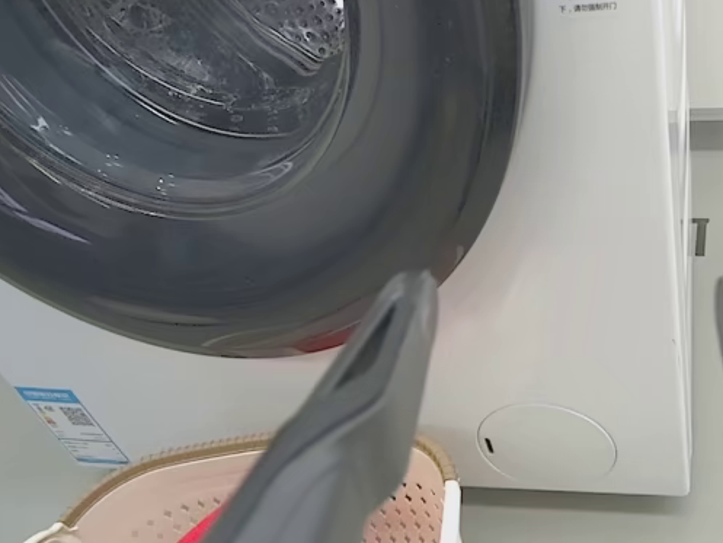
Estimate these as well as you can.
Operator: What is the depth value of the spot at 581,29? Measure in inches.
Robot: 12.9 inches, roughly.
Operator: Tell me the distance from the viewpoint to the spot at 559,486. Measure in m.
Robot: Around 0.544 metres.
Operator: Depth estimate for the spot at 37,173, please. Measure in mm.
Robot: Approximately 510 millimetres.
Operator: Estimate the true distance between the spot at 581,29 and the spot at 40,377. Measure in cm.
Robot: ~53.4 centimetres
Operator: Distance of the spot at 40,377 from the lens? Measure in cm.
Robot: The spot at 40,377 sits about 66.6 centimetres away.
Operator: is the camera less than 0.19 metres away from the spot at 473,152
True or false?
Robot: false
